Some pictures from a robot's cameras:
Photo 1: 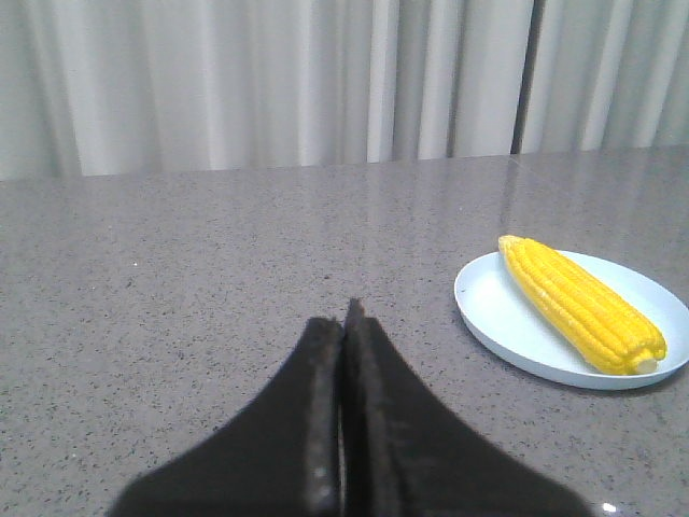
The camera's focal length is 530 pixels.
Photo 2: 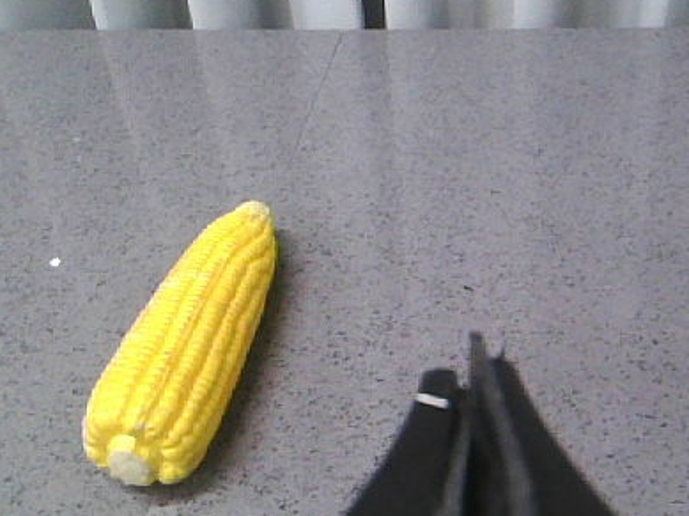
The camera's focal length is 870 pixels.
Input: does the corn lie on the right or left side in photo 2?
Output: left
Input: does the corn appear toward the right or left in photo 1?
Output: right
